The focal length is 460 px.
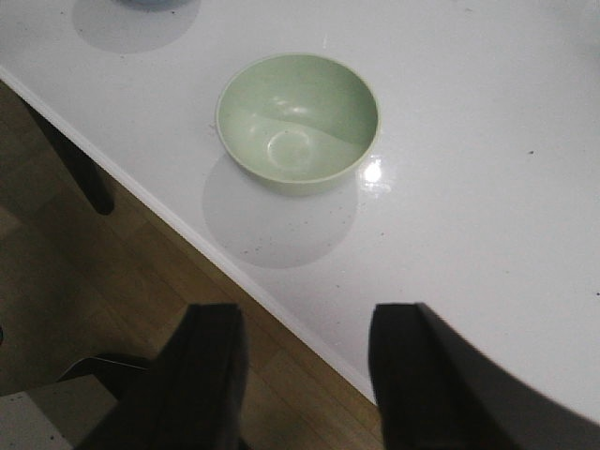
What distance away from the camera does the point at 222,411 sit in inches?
3.11

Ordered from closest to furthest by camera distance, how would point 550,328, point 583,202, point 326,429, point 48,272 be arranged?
point 550,328
point 583,202
point 326,429
point 48,272

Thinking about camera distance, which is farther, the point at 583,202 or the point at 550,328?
the point at 583,202

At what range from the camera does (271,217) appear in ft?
1.30

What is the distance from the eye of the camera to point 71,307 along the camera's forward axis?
111.4 cm

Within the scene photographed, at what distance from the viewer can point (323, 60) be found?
1.314 feet

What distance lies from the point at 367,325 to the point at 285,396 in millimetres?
756

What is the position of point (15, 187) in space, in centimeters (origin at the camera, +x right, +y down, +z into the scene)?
(-75.9, -7.1, 125.6)

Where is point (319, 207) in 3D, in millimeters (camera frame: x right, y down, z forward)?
(19, -6, 402)

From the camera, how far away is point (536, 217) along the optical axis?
40.2 cm

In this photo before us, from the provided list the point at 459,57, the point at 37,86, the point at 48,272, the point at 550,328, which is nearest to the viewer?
the point at 550,328

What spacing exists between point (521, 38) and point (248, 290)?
0.40 meters

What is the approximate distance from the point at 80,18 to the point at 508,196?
1.544 ft

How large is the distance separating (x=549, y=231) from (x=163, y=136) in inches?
13.90

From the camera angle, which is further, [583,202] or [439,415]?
[583,202]

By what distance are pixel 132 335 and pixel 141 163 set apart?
782 millimetres

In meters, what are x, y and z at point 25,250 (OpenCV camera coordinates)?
(-0.685, 0.092, 1.176)

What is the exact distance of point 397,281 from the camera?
1.223 ft

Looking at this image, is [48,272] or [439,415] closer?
[439,415]

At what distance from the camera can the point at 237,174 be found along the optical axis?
41.5cm

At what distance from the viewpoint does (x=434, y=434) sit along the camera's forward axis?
0.07 m

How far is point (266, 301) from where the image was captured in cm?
36.4

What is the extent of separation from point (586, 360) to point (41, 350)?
3.591 feet
